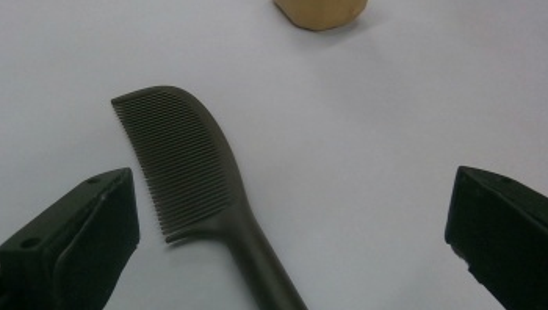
In camera coordinates, the spot at (x=326, y=108) has a depth of 25 centimetres.
The spot at (x=326, y=108) and the spot at (x=382, y=10) are 16 centimetres apart.
In the real scene, the spot at (x=367, y=111) and the spot at (x=182, y=69) are separated by 14 centimetres, point to point.
The actual distance between the spot at (x=232, y=221) and the spot at (x=100, y=141) is close to 9 centimetres.
For the spot at (x=326, y=152) versus the spot at (x=100, y=141), closer to the camera is the spot at (x=100, y=141).
The z-distance from the camera to the spot at (x=232, y=221) is 17 centimetres.
